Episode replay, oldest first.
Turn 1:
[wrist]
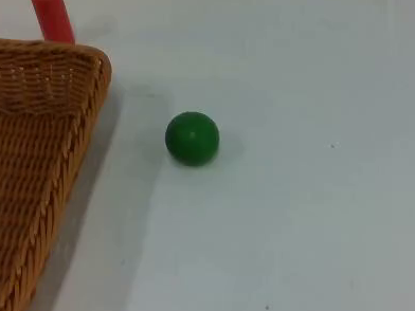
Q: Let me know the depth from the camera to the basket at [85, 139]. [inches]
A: about 19.2in
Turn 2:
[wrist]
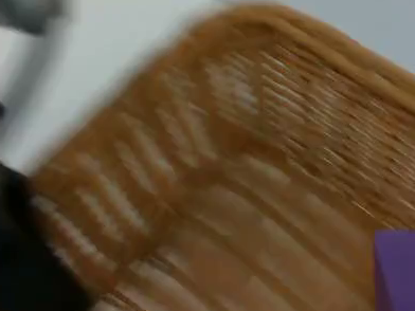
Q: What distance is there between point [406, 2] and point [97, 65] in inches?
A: about 13.0in
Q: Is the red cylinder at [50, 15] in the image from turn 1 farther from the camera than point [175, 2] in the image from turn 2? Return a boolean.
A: false
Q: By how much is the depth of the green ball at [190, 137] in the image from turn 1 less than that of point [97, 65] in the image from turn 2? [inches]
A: 8.2in
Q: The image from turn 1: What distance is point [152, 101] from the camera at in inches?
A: about 23.2in
